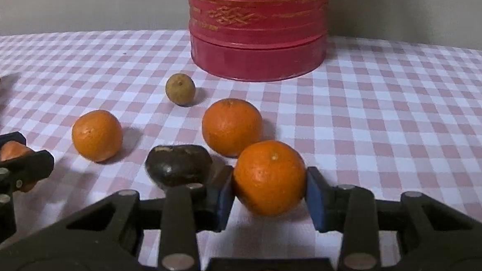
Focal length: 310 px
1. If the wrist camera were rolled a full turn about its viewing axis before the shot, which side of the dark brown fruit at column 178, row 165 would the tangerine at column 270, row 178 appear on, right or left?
Right
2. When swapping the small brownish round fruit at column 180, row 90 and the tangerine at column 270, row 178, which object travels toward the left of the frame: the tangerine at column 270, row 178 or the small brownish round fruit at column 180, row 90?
The tangerine
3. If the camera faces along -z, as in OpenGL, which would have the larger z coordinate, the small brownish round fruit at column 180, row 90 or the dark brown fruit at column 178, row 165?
The dark brown fruit
